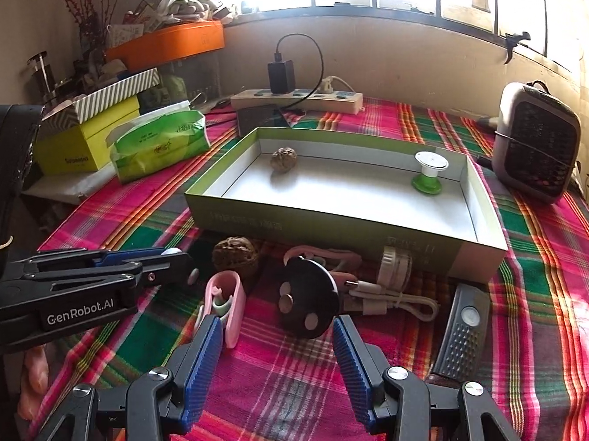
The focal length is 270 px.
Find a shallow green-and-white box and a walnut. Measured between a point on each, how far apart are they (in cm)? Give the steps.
Shallow green-and-white box: pixel (348, 195), depth ~ 23.4 cm
Walnut: pixel (282, 161), depth ~ 25.6 cm
Gap across the image ~ 7.0 cm
Depth gap = 25.6 - 23.4 = 2.2 cm
Distance = sqrt(gap across the image**2 + depth gap**2) = sqrt(7.0**2 + 2.2**2) = 7.3 cm
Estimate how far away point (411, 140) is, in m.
0.316
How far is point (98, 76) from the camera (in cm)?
46.9
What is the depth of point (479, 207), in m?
0.179
